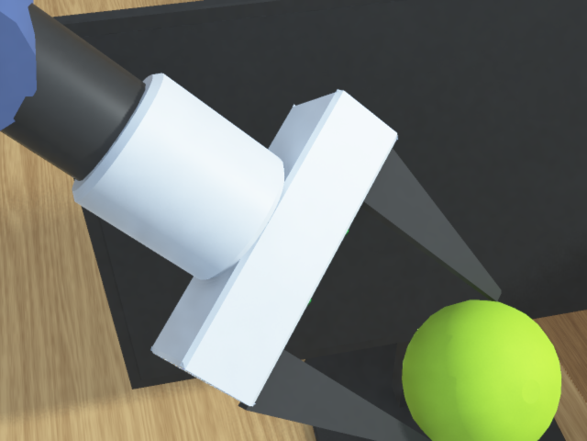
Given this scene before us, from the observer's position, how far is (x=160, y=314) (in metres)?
0.55

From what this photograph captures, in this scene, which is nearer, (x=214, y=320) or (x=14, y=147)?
(x=214, y=320)

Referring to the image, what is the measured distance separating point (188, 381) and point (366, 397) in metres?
0.17

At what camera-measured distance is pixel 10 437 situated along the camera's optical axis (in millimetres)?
719

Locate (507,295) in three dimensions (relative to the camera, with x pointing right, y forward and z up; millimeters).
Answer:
(171, 620, -60)

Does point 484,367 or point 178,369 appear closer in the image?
point 484,367

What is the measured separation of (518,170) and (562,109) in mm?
51

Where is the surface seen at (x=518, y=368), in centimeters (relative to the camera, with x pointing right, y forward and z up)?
(10.0, 34.5, -6.6)

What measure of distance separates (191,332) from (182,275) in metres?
0.23

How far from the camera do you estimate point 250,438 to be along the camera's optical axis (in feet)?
2.35

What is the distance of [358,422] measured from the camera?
35.0 centimetres

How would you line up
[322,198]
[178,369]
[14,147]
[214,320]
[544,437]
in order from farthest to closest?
1. [14,147]
2. [544,437]
3. [178,369]
4. [322,198]
5. [214,320]

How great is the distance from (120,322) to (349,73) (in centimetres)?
24.5

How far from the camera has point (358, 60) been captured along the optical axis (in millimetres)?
437

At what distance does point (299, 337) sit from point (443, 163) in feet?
0.61

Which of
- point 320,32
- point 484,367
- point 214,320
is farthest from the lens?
point 320,32

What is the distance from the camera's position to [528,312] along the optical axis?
644 mm

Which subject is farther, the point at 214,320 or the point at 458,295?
the point at 458,295

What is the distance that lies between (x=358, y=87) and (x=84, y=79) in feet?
0.67

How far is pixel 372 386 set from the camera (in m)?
0.74

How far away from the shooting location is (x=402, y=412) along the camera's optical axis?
2.365 ft

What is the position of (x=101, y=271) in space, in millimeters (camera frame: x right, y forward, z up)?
(-127, 512, -34)

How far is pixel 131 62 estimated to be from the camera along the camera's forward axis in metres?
0.41
